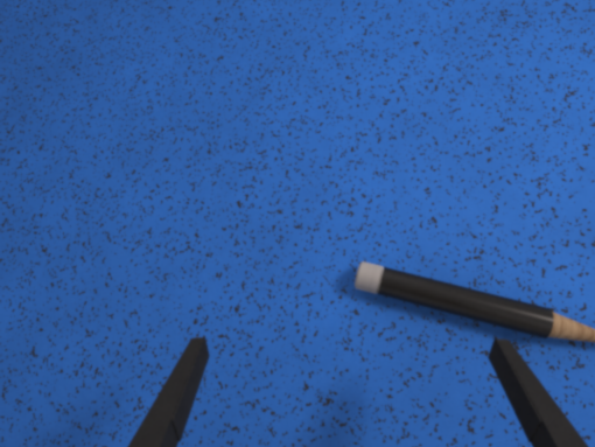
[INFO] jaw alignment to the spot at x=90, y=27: Left: 198mm and up: 93mm.
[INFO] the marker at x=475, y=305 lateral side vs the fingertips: Right.
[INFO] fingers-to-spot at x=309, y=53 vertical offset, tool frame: Up: 78mm.
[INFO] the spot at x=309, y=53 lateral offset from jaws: Left: 19mm.
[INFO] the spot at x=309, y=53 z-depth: 250mm.
